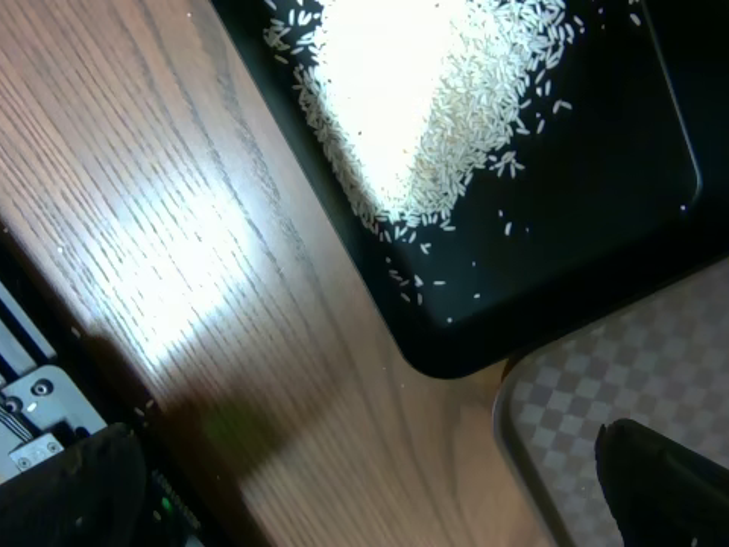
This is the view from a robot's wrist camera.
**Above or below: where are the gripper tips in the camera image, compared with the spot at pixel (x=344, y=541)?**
The gripper tips appear above the spot at pixel (x=344, y=541) in the camera image.

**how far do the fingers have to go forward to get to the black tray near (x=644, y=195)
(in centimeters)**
Something like 17.5 cm.

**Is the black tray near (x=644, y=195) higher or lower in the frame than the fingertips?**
The black tray near (x=644, y=195) is higher in the frame.

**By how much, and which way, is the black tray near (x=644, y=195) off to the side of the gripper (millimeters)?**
144 mm to the right, more or less.

